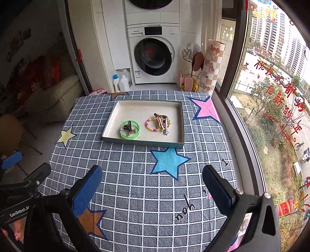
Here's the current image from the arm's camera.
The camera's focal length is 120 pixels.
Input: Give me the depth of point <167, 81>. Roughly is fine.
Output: ~154 cm.
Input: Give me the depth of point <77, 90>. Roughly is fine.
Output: ~121 cm.
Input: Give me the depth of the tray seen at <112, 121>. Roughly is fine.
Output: ~48 cm.
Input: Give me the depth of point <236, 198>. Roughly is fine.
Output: ~6 cm.
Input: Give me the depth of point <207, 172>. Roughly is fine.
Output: ~9 cm.
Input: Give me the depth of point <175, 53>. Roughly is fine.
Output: ~119 cm.
